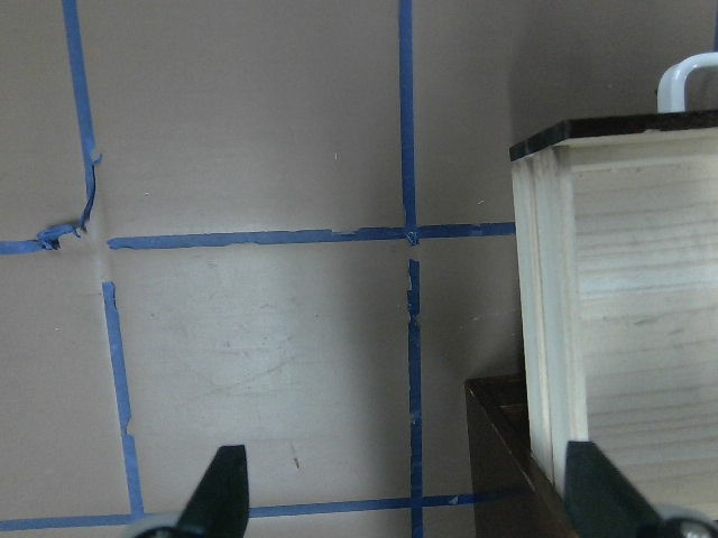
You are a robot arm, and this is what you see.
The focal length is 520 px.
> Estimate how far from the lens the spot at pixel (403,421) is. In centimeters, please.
44.0 centimeters.
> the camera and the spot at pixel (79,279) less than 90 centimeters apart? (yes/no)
Yes.
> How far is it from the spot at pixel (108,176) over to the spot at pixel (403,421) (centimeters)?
30.7 centimeters.
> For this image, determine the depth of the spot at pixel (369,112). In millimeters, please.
394 millimeters.
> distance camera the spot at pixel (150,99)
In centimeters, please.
38.5 centimeters.
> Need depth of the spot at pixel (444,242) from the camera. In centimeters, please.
41.4 centimeters.
